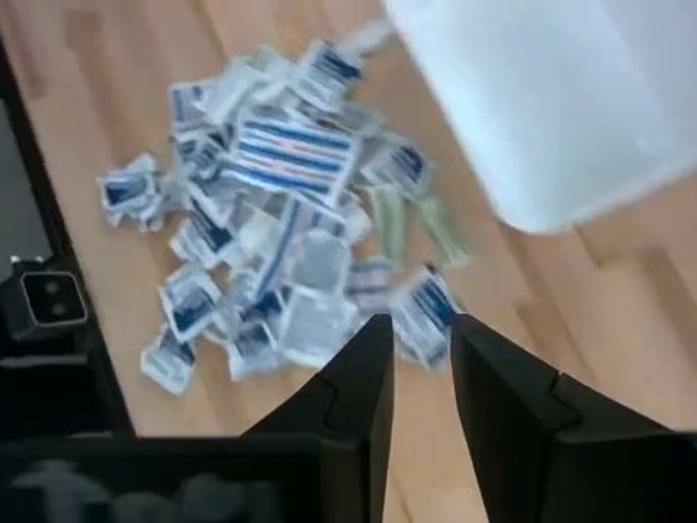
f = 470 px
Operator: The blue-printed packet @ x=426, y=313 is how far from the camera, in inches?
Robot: 12.8 in
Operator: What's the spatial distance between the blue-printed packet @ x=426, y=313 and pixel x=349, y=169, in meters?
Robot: 0.113 m
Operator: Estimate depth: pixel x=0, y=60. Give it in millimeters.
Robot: 447 mm
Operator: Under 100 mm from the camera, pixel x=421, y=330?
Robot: no
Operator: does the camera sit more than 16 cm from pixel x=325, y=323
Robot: yes
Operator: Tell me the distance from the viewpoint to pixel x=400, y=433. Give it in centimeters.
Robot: 35.1 cm
